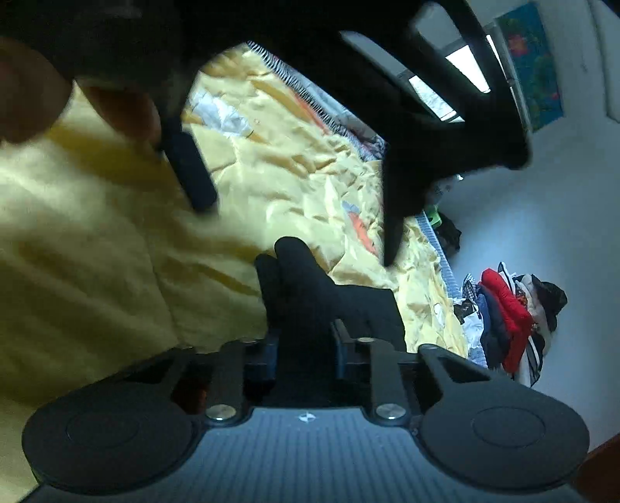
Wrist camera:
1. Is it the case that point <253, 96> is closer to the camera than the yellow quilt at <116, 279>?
No.
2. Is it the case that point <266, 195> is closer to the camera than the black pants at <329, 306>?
No.
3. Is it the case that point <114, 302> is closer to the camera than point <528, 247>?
Yes.
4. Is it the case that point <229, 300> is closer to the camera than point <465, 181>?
Yes.
